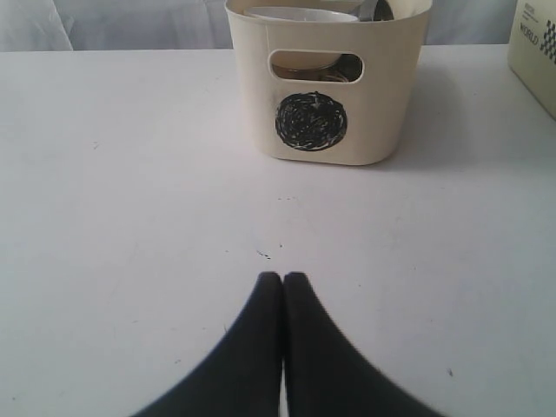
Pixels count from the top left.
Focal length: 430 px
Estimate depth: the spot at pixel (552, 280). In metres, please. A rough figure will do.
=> Depth: 0.30 m.
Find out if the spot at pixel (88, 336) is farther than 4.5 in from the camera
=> Yes
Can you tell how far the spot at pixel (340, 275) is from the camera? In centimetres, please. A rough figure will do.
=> Approximately 31 cm.
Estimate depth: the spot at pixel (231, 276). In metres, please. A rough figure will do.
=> It's 0.32 m away.
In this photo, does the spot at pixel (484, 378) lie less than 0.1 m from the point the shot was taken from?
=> No
